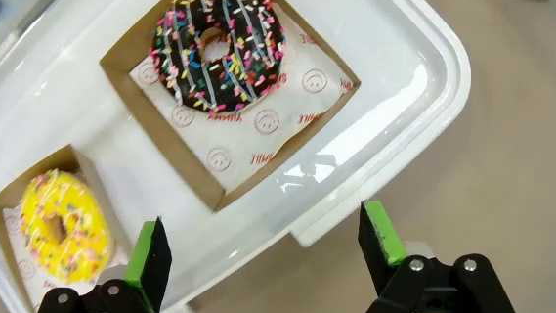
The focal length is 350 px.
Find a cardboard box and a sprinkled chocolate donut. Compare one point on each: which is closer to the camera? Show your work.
Cardboard box: pixel (129, 51), depth ≈ 25.7 cm
Sprinkled chocolate donut: pixel (229, 82), depth ≈ 22.5 cm
Depths: 22.5 < 25.7
Answer: sprinkled chocolate donut
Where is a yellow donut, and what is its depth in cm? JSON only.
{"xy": [62, 219], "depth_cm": 24.5}
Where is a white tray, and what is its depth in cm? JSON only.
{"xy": [47, 97], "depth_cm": 28.9}
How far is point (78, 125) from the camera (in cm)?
28.0
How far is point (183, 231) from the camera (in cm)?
25.6
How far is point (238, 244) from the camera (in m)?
0.24
